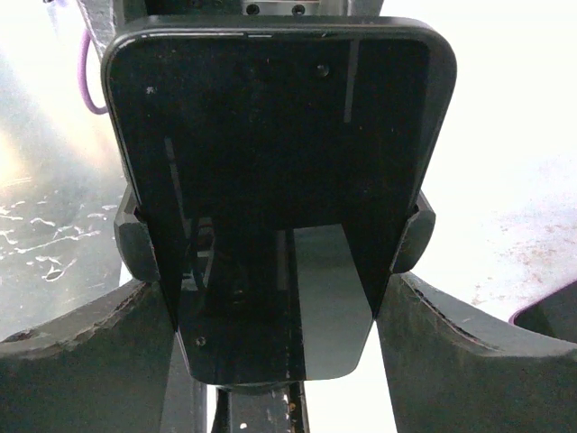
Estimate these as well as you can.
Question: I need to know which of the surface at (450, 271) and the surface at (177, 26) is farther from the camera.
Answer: surface at (450, 271)

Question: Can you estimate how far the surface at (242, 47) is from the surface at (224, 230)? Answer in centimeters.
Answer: 4.6

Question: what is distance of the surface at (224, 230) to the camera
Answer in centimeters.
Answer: 10.0

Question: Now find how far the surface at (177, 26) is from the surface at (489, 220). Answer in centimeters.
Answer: 34.0

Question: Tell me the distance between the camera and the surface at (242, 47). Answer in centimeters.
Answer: 7.0

